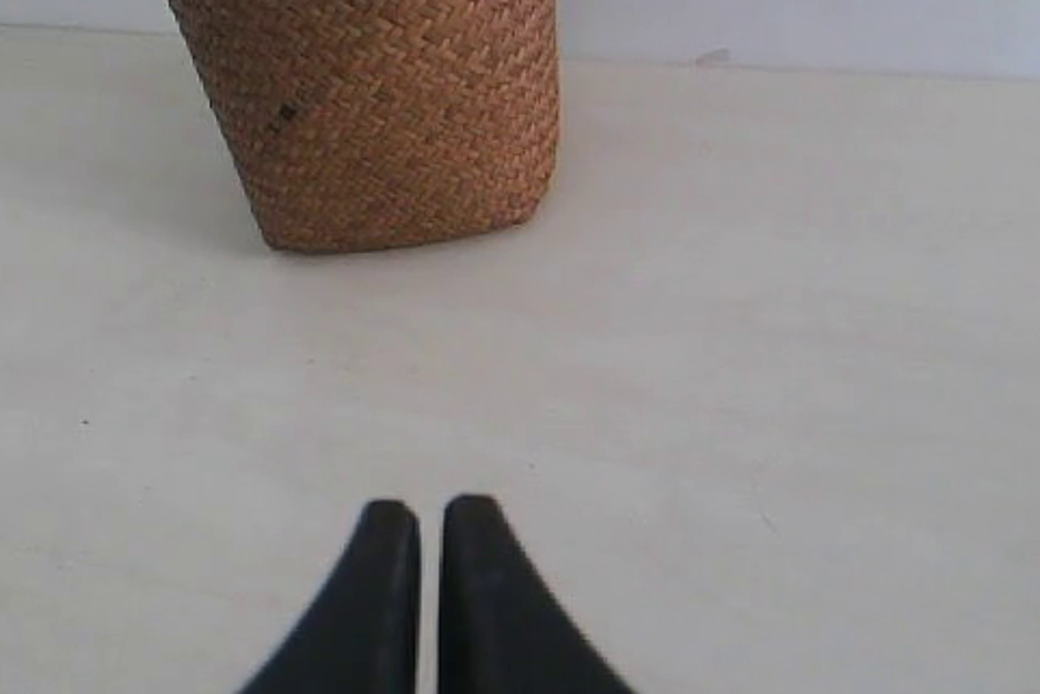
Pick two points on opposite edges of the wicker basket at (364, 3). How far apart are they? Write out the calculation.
Physical size ≈ 19.2 cm
Edge pixels: (187, 37), (555, 28)
Apparent size = √((555 - 187)² + (37 - 28)²) = 368 px
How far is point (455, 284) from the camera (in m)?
0.576
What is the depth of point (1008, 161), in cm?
56.8
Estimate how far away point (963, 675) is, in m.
0.357
